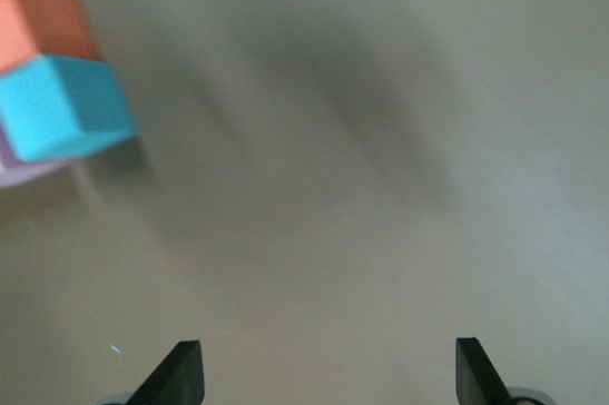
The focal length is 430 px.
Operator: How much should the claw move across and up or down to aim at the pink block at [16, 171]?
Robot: 27.6 centimetres to the left, then 5.0 centimetres up
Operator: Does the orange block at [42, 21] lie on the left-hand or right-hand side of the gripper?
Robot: left
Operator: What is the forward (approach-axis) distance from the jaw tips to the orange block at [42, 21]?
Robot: roughly 17.9 centimetres
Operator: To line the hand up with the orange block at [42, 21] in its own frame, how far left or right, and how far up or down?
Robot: 22.5 centimetres to the left, then 16.5 centimetres up
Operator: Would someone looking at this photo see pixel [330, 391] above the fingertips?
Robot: no
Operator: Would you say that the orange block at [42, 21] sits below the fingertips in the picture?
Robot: no
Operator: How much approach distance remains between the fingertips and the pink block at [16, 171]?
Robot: roughly 20.6 centimetres
